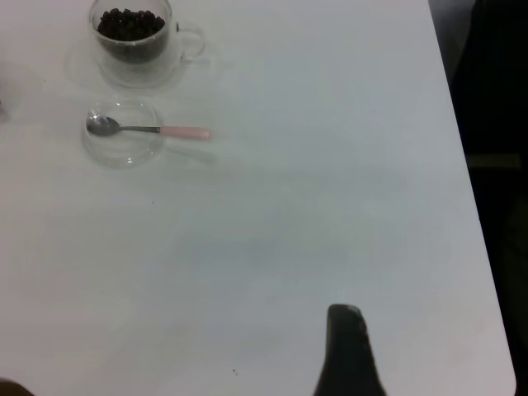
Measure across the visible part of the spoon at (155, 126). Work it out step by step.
True size ~ 12.9 cm
Edges: (86, 124), (204, 129)
Apparent size = sqrt((204 - 86)**2 + (129 - 124)**2) = 118 px
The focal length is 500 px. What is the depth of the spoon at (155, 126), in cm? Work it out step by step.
Distance = focal length * true size / apparent size = 500 * 12.9 / 118 = 54.7 cm
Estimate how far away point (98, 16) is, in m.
0.543
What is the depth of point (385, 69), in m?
0.614
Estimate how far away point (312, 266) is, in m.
0.488
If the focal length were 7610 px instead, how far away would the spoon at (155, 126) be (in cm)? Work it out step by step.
Distance = focal length * true size / apparent size = 7610 * 12.9 / 118 = 831.9 cm
